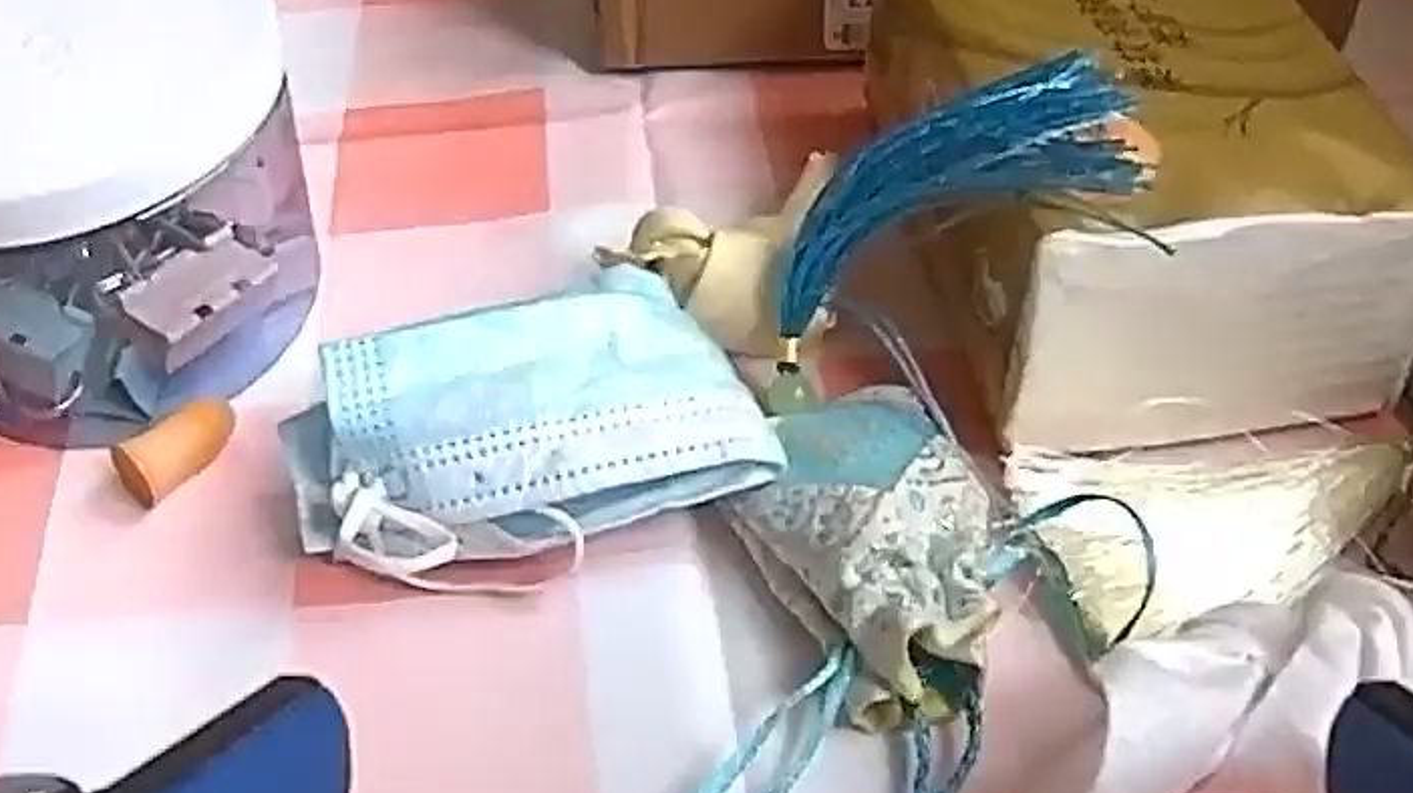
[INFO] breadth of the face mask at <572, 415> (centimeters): 5
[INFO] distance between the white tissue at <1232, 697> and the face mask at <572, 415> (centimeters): 13
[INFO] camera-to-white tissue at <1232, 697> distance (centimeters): 23
